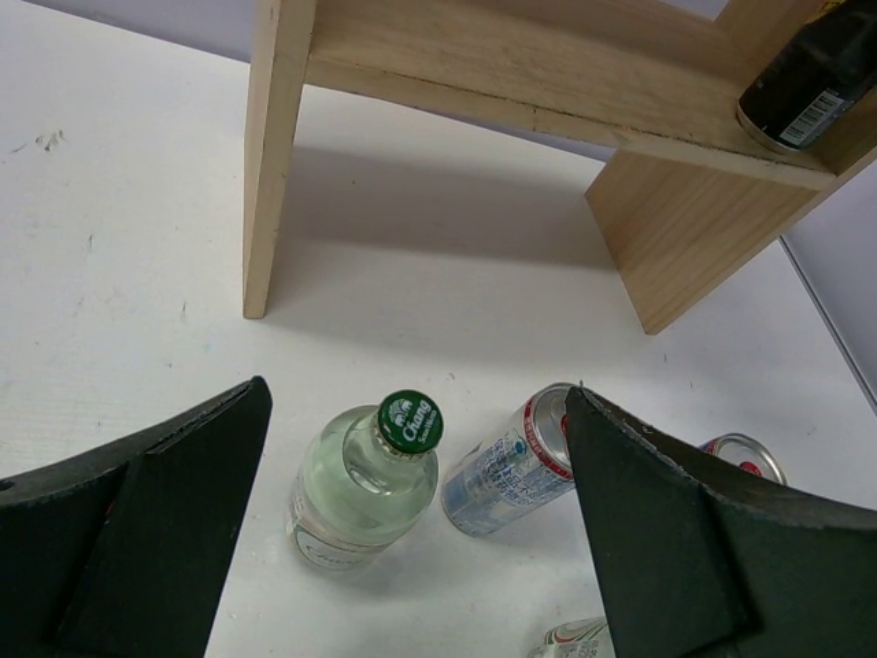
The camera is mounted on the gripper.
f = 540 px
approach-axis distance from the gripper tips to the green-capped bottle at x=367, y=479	1.6 centimeters
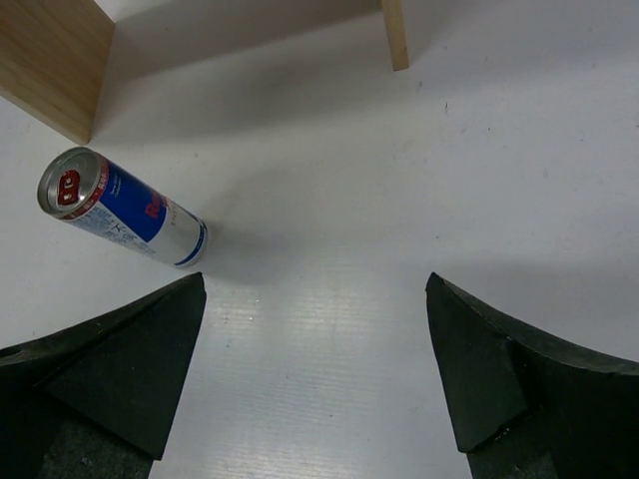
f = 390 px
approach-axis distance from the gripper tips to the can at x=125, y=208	11.1 centimeters
